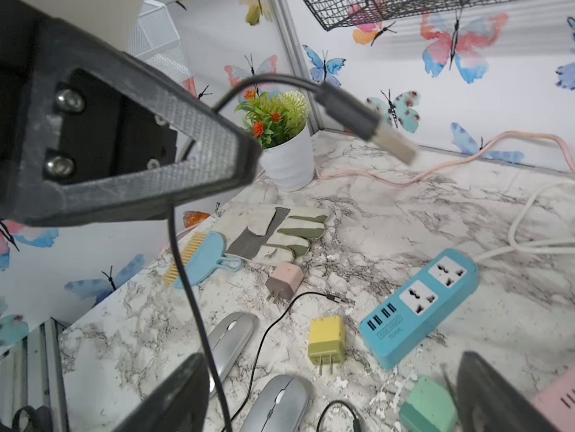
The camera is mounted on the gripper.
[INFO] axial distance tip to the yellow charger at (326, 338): 18.6 cm.
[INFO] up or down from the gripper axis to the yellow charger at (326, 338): Down.
